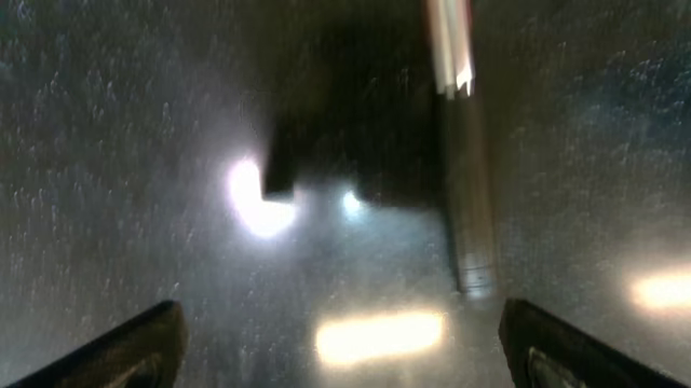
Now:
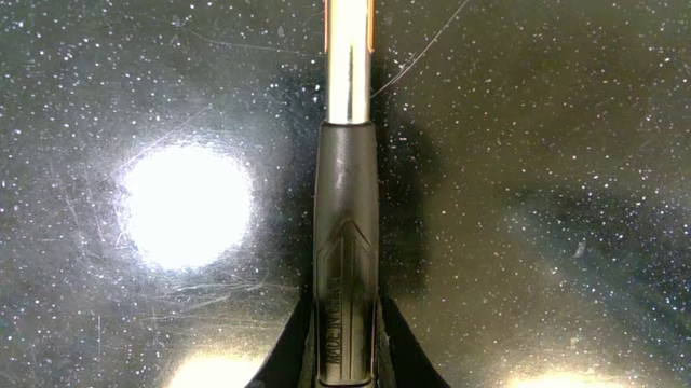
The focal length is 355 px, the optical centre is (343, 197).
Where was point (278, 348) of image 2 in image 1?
on the gripper
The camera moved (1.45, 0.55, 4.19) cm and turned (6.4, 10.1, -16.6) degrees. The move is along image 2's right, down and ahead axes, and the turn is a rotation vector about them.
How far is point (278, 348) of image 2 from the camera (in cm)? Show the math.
Match in image 1: it moves with the camera, so can't triangulate
Depth ≈ 7.2 cm
